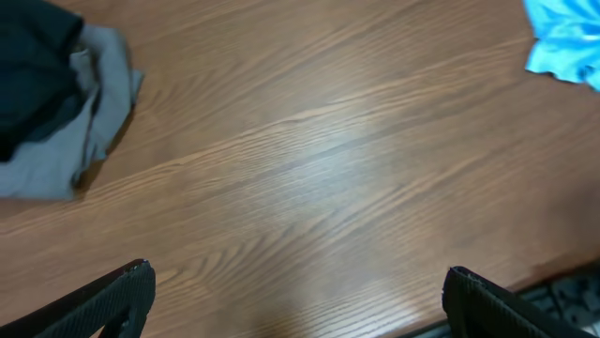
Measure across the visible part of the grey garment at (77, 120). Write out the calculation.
Physical size: about 26.6 cm
Endpoints: (30, 197), (125, 43)
Size in the image = sqrt((125 - 30)^2 + (197 - 43)^2) = 181 px
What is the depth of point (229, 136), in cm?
48.8
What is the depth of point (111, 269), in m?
0.462
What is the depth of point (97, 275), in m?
0.461
